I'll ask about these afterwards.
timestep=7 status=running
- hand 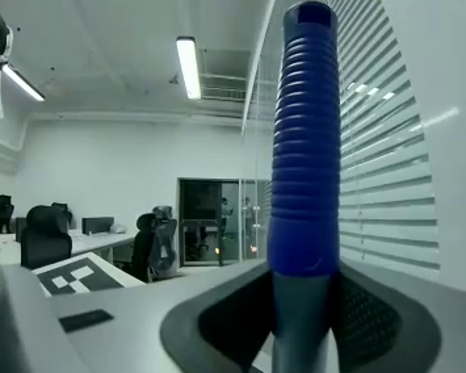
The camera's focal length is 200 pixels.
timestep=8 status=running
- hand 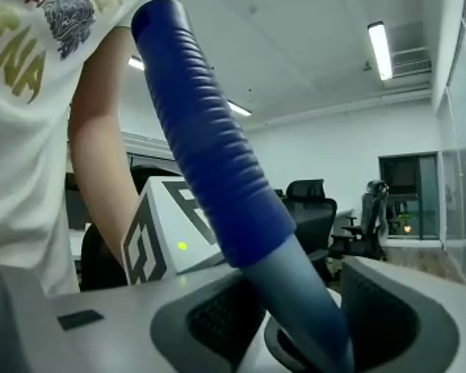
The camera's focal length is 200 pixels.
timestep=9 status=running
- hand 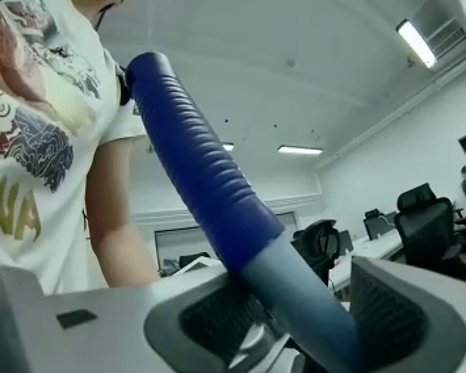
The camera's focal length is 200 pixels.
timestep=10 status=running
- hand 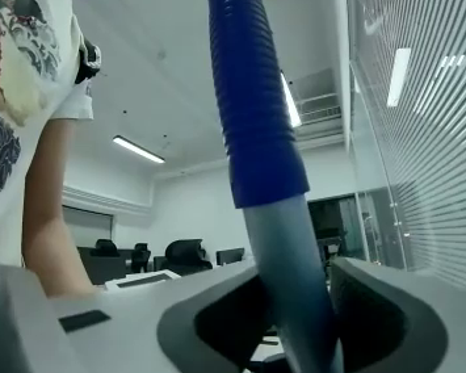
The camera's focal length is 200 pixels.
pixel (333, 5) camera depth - 1.126 meters
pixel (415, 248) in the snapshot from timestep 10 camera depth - 0.676 meters
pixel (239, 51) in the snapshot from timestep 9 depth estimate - 2.506 meters
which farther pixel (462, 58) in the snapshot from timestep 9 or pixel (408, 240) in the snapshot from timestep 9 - pixel (462, 58) in the snapshot from timestep 9
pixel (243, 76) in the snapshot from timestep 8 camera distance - 3.835 meters
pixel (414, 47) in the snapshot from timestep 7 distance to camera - 0.117 meters
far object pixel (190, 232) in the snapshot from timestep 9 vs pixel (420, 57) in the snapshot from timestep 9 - pixel (190, 232) in the snapshot from timestep 9
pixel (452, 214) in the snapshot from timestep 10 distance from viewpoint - 0.346 meters
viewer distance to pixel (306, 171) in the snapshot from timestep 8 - 4.294 meters
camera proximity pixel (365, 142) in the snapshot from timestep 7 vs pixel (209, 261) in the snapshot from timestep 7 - pixel (365, 142) in the snapshot from timestep 7
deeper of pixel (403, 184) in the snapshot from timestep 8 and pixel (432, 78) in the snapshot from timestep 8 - pixel (403, 184) in the snapshot from timestep 8
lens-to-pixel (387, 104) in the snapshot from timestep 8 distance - 2.895 meters
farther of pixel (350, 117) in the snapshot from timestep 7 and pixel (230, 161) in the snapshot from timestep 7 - pixel (230, 161) in the snapshot from timestep 7
